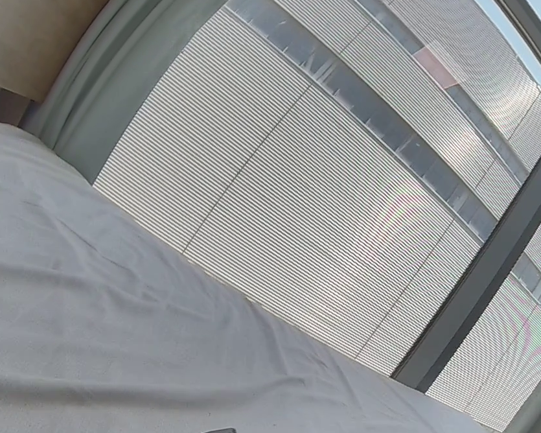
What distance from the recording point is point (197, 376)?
18.01 inches

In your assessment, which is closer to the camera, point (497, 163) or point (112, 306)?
point (112, 306)

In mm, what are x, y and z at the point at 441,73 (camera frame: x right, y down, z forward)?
(630, -589, 1169)

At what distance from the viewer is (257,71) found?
109.4 centimetres

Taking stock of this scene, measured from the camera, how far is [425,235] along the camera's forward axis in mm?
1216

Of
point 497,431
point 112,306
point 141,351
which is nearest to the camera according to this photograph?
point 141,351

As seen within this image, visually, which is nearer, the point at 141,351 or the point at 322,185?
the point at 141,351

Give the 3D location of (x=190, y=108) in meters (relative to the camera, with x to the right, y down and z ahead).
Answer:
(-0.256, -0.332, 1.075)

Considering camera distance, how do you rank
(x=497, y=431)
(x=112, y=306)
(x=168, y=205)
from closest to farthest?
(x=112, y=306)
(x=168, y=205)
(x=497, y=431)

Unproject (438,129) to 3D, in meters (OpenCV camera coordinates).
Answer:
(0.629, -0.356, 1.185)

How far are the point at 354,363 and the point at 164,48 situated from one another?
1097 millimetres

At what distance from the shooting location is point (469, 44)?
1.170 metres

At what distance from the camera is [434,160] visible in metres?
1.193

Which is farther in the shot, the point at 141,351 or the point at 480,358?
the point at 480,358

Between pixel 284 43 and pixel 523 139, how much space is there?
1.119 metres

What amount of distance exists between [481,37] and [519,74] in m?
0.264

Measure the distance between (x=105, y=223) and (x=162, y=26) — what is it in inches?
20.85

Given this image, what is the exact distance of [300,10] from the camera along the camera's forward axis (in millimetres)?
1097

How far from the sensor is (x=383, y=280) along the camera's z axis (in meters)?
1.210

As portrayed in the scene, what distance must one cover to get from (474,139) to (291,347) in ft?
3.602

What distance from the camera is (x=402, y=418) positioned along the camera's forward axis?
73.4 cm

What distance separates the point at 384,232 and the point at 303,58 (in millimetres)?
676

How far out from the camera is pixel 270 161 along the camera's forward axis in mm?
1120
